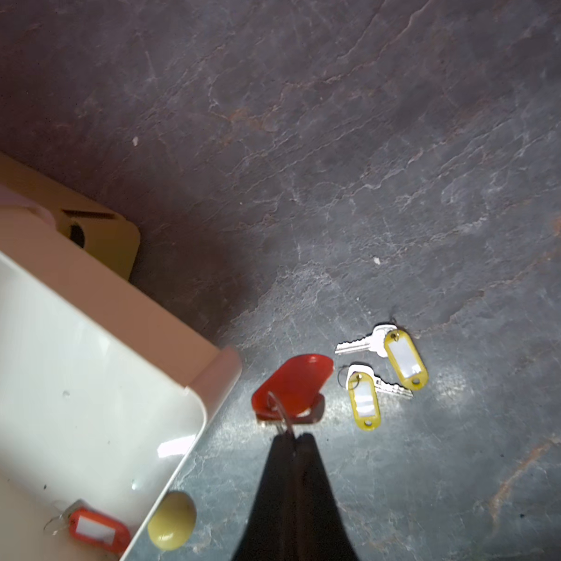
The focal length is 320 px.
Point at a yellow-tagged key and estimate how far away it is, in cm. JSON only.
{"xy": [405, 359], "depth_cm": 25.2}
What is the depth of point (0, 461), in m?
0.248
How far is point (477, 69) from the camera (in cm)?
22.3
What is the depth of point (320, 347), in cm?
26.8
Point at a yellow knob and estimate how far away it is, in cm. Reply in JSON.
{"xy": [171, 524], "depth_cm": 19.1}
